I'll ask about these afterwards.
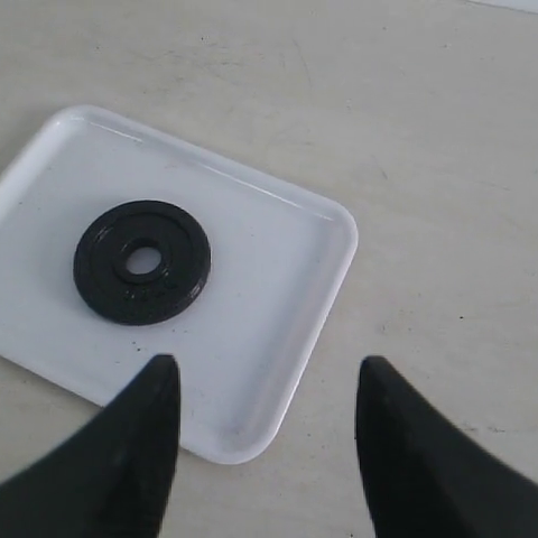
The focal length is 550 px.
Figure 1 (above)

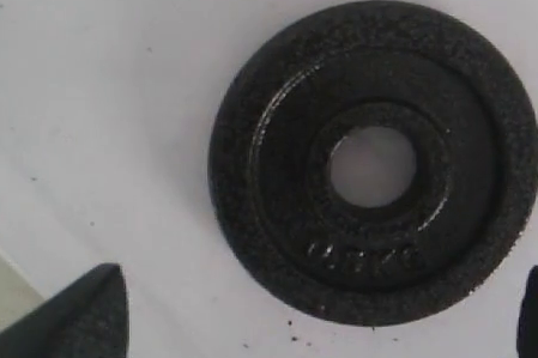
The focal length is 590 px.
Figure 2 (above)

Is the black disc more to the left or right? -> right
